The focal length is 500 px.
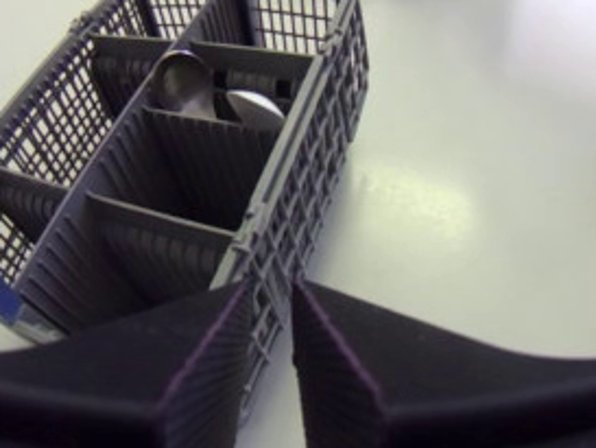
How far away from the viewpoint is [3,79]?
423mm

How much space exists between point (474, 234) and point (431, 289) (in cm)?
4.6

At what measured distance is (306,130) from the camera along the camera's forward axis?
8.01 inches

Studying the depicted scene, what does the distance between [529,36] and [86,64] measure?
36.0 centimetres

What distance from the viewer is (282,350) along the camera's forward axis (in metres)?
0.26

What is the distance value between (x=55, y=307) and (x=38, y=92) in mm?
122

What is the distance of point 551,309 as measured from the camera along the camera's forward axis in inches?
10.13

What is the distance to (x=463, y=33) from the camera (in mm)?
388

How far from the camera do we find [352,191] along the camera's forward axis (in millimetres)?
314

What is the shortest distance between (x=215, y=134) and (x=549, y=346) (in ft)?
0.69

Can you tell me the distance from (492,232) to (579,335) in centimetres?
8.4

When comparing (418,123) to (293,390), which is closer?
(293,390)

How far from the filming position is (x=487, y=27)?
1.286 feet

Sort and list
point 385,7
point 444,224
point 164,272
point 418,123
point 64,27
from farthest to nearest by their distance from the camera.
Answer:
point 64,27 > point 385,7 > point 418,123 > point 444,224 > point 164,272

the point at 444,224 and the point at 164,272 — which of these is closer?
the point at 164,272

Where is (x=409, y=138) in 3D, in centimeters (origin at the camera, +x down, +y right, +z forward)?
(-5.8, 7.7, 33.3)

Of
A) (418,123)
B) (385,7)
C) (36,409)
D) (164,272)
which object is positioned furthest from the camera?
(385,7)

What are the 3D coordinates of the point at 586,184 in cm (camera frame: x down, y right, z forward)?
(-2.1, 19.7, 29.7)

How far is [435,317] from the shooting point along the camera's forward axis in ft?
0.87

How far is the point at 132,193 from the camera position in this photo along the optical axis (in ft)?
0.73

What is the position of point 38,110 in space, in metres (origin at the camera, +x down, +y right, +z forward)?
(-0.059, -0.142, 0.239)

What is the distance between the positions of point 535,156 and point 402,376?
0.31 m

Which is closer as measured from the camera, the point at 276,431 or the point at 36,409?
the point at 36,409
